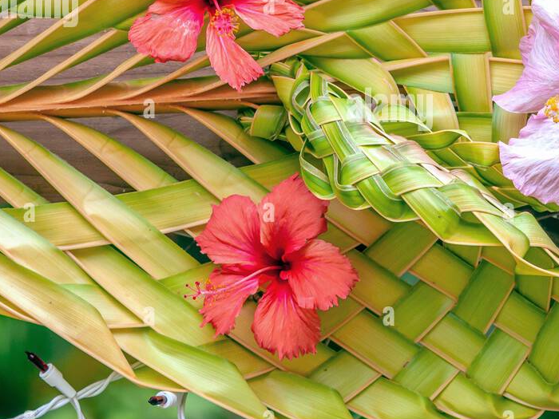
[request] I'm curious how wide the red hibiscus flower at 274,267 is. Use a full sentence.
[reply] Edge to edge, the red hibiscus flower at 274,267 spans 11.1 cm.
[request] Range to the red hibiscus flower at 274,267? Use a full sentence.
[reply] The red hibiscus flower at 274,267 appears at a camera distance of 70.9 cm.
